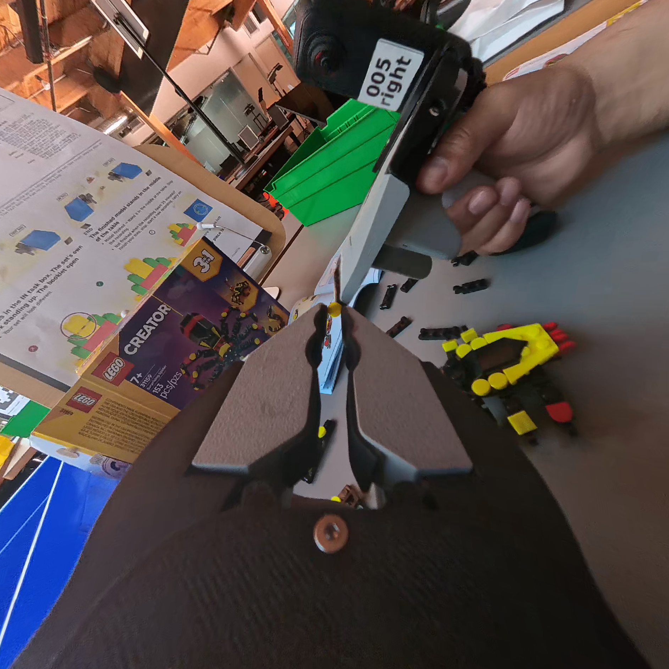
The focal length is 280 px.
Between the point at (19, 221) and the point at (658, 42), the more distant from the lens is the point at (19, 221).
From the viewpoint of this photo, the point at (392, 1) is 294 cm away.
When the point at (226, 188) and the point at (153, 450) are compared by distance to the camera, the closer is the point at (153, 450).
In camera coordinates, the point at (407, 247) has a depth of 15 cm.
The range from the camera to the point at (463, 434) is 7 cm.
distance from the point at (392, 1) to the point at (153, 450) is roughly 456 cm
